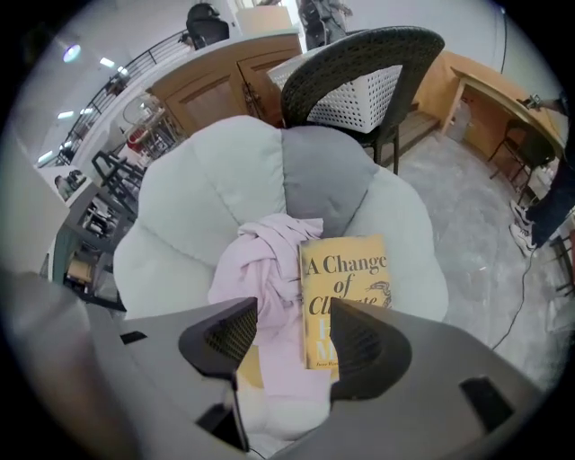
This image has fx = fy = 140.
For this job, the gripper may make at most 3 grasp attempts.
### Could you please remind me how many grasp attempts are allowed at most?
3 grasp attempts

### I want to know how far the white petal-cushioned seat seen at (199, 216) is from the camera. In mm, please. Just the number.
301

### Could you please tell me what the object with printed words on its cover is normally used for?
Reading

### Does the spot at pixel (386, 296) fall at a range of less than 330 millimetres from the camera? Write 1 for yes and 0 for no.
1

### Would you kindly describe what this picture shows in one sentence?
A gripper is reaching towards a yellow book and a crumpled pale pink cloth on a petal-shaped cushioned seat, with a dark chair, a white basket and people in the room behind.

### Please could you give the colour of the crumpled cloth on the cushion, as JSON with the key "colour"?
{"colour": "pale pink"}

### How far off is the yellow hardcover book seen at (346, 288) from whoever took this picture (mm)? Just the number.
227

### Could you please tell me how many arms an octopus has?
Eight arms

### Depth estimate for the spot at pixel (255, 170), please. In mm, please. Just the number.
307

